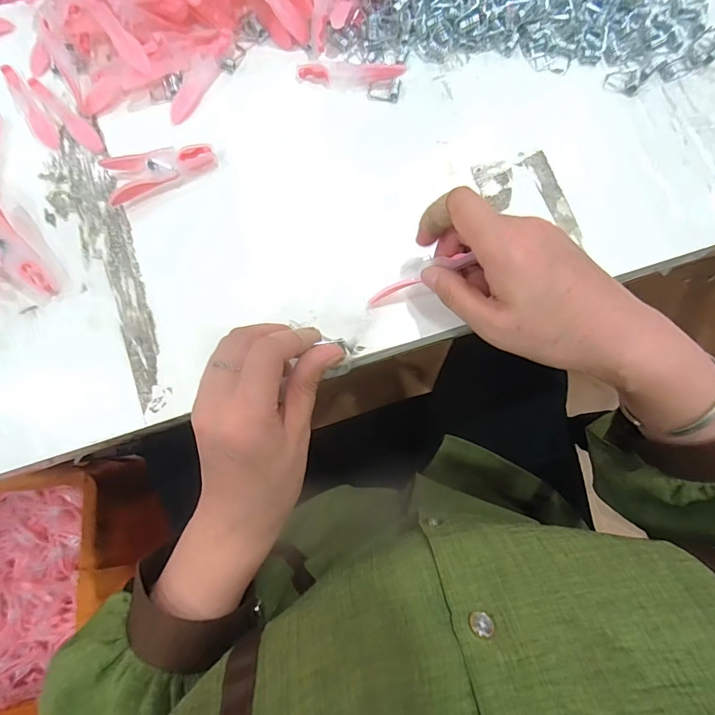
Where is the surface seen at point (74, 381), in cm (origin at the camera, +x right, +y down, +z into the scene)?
(-18.7, 1.6, 27.2)

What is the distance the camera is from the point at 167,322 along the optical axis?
0.28 meters

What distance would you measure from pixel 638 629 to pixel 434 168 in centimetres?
28.7

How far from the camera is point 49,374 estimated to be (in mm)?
273

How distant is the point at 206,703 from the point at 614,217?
37.4 cm

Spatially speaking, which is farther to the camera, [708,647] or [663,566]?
[663,566]

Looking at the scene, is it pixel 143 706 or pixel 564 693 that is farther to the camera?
pixel 143 706

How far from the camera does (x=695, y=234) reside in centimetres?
28.3

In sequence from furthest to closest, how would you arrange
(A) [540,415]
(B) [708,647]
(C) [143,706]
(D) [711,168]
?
1. (A) [540,415]
2. (D) [711,168]
3. (C) [143,706]
4. (B) [708,647]

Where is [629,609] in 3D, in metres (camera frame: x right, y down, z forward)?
(0.120, 0.111, 0.182)

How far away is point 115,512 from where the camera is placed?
0.63 meters

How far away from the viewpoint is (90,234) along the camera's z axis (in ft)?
0.95

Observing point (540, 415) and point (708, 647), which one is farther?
point (540, 415)

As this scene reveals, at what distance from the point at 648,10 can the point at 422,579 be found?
1.411ft

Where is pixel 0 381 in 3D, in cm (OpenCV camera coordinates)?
(-23.6, 1.6, 27.2)

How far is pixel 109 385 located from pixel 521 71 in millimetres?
372

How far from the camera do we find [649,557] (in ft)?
0.64

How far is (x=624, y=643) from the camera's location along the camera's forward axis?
0.17 metres

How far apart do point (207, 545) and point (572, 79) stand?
1.331ft

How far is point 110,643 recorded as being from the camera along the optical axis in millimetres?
230

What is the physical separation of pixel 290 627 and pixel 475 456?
306 mm

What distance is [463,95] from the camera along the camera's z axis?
306 millimetres

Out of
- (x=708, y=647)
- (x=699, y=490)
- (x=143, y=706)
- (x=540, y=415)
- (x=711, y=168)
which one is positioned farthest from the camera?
(x=540, y=415)
